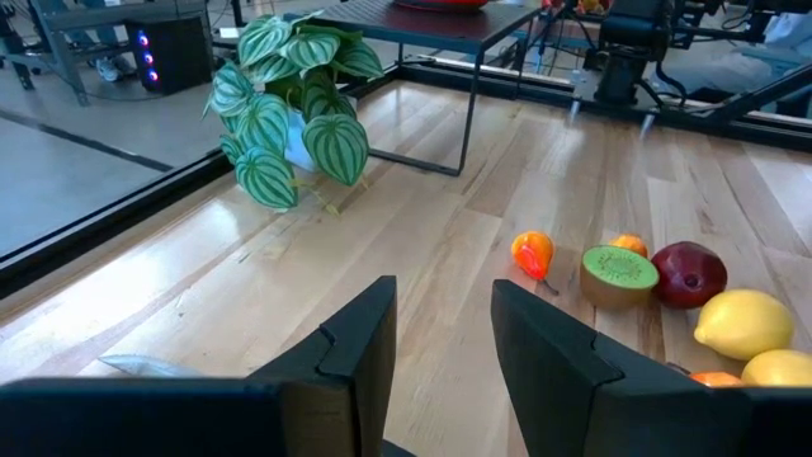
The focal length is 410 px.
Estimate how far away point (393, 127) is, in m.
0.556
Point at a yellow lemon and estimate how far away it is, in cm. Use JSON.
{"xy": [745, 319], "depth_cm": 24.7}
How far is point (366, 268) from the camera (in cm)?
31.6
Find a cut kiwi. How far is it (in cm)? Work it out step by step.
Location: (618, 273)
Opposite edges: (581, 278), (657, 278)
Size in pixels = 657 - 581 = 76 px
Actual size ≈ 4.9 cm
Distance from the camera = focal length × actual size / size in pixels = 410 × 4.9 / 76 = 26.4 cm
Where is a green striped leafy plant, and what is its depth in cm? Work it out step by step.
Location: (297, 52)
Opposite edges: (264, 204), (318, 26)
Size in pixels = √((318 - 264)² + (204 - 26)²) = 186 px
Actual size ≈ 17.1 cm
Distance from the camera = focal length × actual size / size in pixels = 410 × 17.1 / 186 = 37.7 cm
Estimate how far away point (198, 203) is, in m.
0.375
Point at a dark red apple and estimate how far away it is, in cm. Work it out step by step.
Location: (689, 264)
Opposite edges: (688, 241), (688, 307)
Size in pixels = 307 - 241 = 66 px
Actual size ≈ 4.8 cm
Distance from the camera = focal length × actual size / size in pixels = 410 × 4.8 / 66 = 29.8 cm
